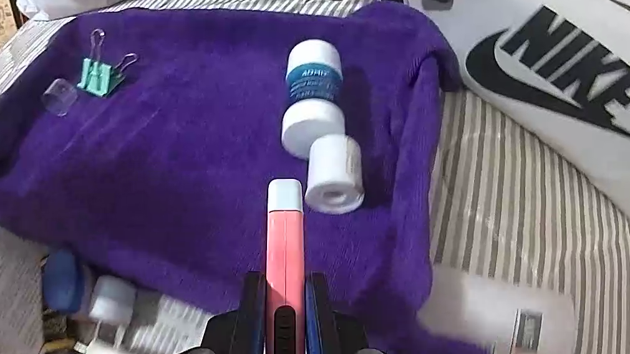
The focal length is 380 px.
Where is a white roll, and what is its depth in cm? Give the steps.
Location: (334, 191)
Edge pixels: (334, 134), (334, 214)
Size in pixels = 214 - 134 = 80 px
Physical size ~ 4.2 cm
Depth = focal length * physical size / size in pixels = 380 * 4.2 / 80 = 19.9 cm
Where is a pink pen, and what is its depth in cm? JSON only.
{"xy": [285, 241], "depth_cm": 12.1}
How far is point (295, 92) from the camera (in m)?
0.216
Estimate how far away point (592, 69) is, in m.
0.157
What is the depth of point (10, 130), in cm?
26.0
